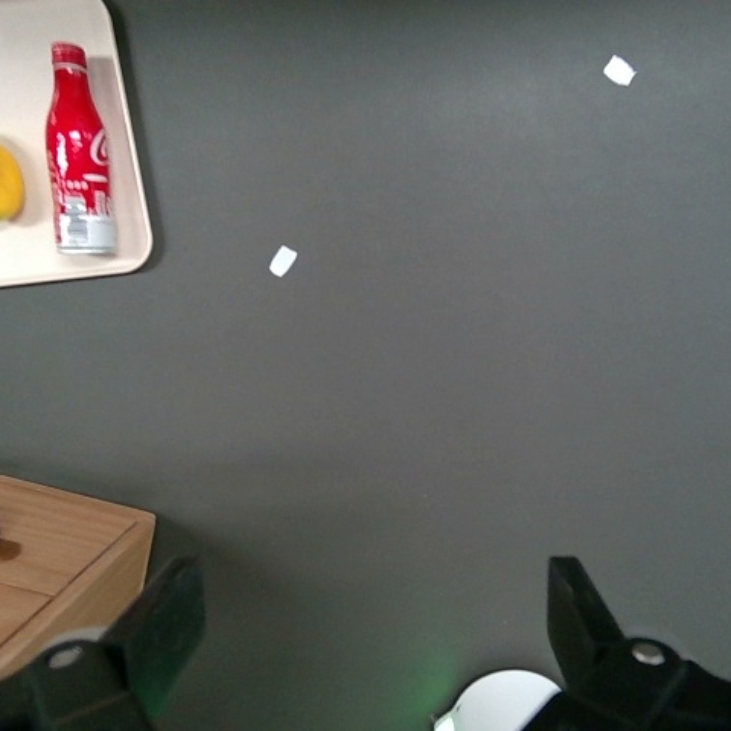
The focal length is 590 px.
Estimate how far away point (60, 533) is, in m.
0.554
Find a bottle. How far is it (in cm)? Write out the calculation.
Pixel: (75, 130)
Opposite edges: (66, 43), (87, 252)
Apparent span = sqrt((87 - 66)^2 + (252 - 43)^2) = 210 px
Actual span ≈ 18.9 cm
Depth = focal length * actual span / apparent span = 590 * 18.9 / 210 = 53.1 cm
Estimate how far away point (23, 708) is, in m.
0.088
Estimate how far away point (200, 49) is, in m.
0.559
